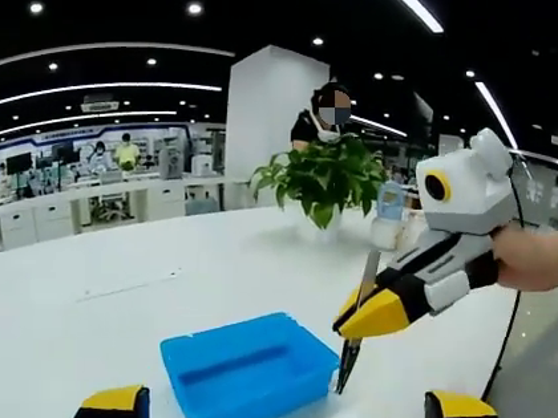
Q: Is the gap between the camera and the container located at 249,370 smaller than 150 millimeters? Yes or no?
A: no
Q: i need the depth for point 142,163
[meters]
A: ~4.827 meters
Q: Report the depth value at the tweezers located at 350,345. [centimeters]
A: ~17.9 centimeters
